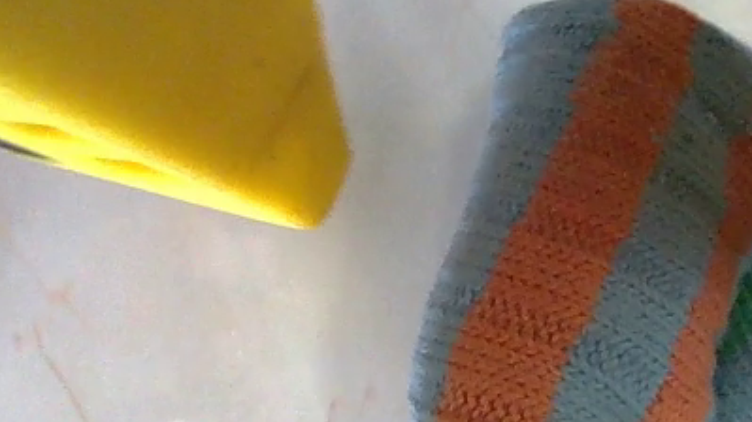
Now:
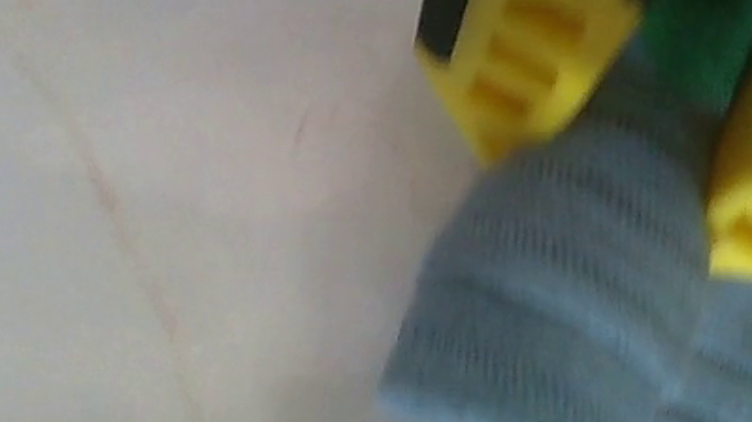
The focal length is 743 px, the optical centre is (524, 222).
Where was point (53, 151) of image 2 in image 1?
[58, 416]
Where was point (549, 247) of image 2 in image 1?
moved
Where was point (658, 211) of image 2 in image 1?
moved
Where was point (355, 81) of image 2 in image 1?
[389, 294]
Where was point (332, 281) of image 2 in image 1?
out of view
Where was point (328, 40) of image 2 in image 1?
[358, 241]
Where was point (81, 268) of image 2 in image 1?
out of view
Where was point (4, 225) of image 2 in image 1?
out of view
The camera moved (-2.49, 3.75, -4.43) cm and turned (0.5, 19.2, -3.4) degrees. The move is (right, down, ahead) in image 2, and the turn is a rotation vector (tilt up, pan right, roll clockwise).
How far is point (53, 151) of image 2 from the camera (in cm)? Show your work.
Same point in image 1: (58, 416)
Lens distortion: small
With the camera's turn undone = (58, 416) rotated by (-0.5, -19.2, 3.4) degrees = (-423, 447)
Shift in x = -423 − 53 = -476 px
Pixels from centre = -423 − 524 = -947 px
Depth = (focal length × move right − pixels from centre × move ahead) / shift = (743 × (-2.49) − (-947) × (-4.43)) / (-476) = (-1850.07 − 4195.21) / (-476) = -6045.28 / (-476) = 12.7 cm
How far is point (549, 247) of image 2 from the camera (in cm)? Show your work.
Same point in image 1: it moved, so can't triangulate
Estimated depth ≈ 10.2 cm
